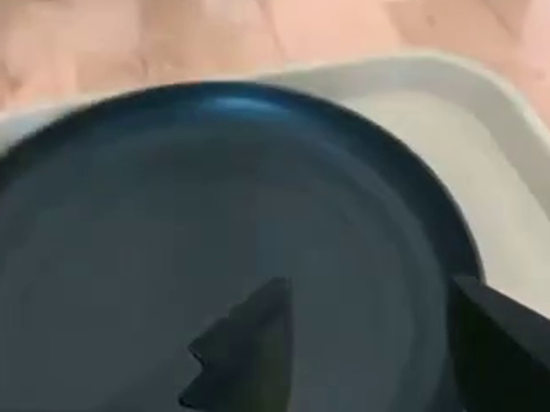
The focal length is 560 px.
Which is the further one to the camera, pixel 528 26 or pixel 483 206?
pixel 528 26

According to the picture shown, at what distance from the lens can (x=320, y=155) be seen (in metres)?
0.308

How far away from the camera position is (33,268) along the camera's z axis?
0.271 metres

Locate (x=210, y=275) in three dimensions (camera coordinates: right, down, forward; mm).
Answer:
(-30, 33, 267)

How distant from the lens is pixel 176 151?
314mm

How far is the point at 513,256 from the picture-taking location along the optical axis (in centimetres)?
27.9

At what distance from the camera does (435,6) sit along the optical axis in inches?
16.94

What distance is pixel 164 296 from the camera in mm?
260

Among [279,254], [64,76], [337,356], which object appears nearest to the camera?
[337,356]

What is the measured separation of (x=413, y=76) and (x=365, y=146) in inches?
3.53

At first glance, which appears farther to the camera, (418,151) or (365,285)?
(418,151)

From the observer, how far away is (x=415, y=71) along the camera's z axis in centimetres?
36.0

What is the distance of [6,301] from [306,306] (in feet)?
0.449

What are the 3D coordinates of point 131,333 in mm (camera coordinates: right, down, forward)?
(-63, 56, 249)

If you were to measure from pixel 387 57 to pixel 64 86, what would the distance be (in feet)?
0.699

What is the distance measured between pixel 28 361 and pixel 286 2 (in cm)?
31.9

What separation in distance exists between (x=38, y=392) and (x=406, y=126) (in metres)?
0.246

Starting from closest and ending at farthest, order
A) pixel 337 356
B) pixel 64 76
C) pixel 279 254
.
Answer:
pixel 337 356 → pixel 279 254 → pixel 64 76

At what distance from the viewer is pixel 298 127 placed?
0.315 meters

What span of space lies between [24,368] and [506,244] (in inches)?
9.30

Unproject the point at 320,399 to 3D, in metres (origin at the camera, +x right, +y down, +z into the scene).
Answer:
(0.019, 0.080, 0.229)

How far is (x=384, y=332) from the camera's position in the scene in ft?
0.805

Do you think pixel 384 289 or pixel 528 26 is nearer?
pixel 384 289
